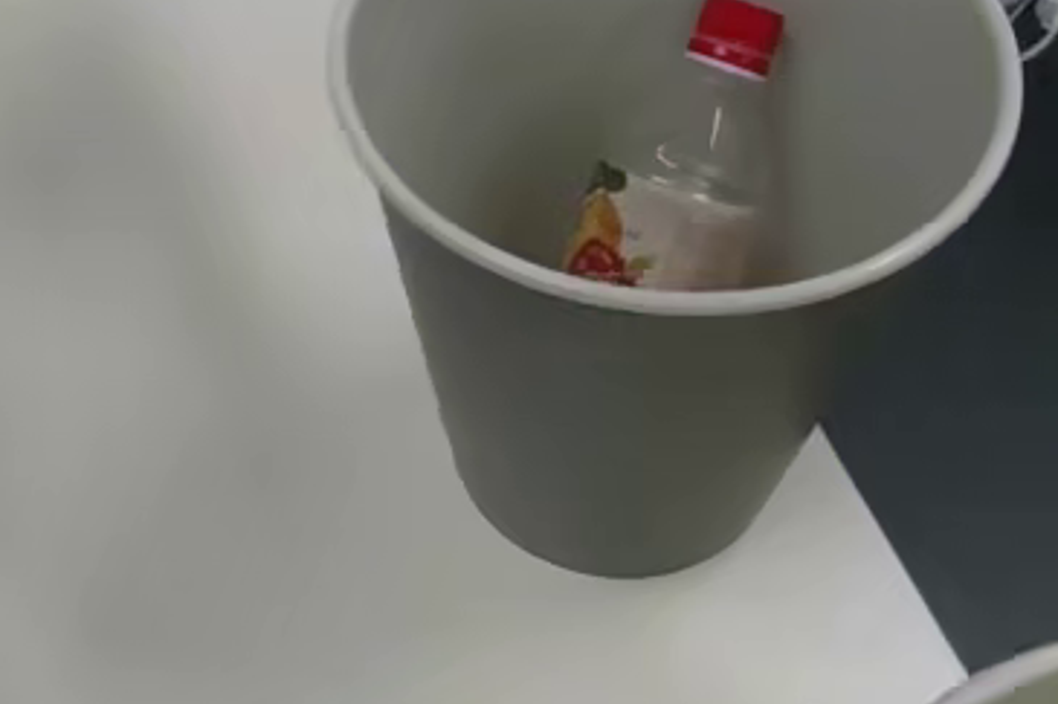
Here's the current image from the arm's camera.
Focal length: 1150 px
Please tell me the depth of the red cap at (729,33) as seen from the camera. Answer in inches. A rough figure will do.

The red cap at (729,33) sits about 16 inches away.

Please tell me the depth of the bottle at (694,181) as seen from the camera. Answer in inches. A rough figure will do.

The bottle at (694,181) sits about 17 inches away.

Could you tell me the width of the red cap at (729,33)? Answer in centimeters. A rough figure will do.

My estimate is 3 centimeters.

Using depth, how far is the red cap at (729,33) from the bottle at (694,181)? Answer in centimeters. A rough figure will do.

Close to 5 centimeters.

